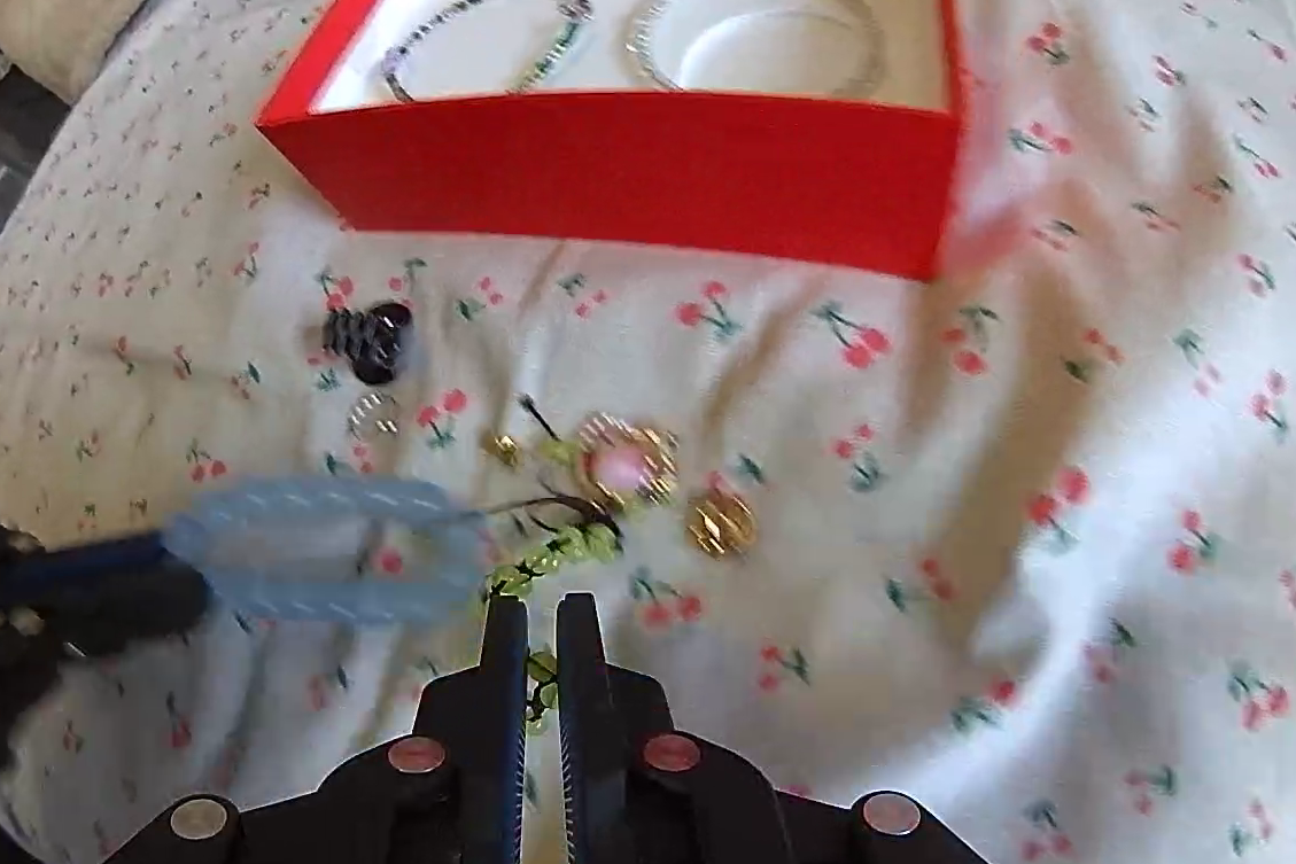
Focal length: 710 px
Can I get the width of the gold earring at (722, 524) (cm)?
About 1.6 centimetres.
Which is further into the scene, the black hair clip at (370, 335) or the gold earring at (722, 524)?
The black hair clip, by depth.
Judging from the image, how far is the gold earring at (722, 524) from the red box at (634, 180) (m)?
The distance is about 0.080 metres.
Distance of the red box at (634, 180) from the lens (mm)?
The red box at (634, 180) sits about 153 millimetres away.
